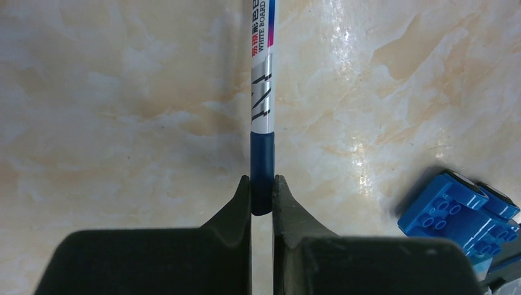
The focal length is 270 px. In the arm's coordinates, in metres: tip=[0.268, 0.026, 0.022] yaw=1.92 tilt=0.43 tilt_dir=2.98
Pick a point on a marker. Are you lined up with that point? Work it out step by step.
Marker: pixel (265, 114)
Spot straight below the gripper: (264, 182)
Offset right in the picture ≈ -0.003 m
Offset up in the picture ≈ 0.046 m
Picture right, in the arm's axes = (cos(yaw), sin(yaw)) = (cos(1.92), sin(1.92)) = (-0.342, 0.940)
Picture up, in the arm's axes = (-sin(yaw), cos(yaw)) = (-0.940, -0.342)
Move = offset right × picture right + offset up × picture up = -0.003 × (-0.342, 0.940) + 0.046 × (-0.940, -0.342) = (-0.042, -0.019) m
Goal = tip + move = (0.268, 0.026) + (-0.042, -0.019) = (0.226, 0.007) m
Length of the move = √((-0.042)² + (-0.019)²) = 0.046 m
Lined up (within 0.02 m)? 0.046 ≥ 0.02, so no
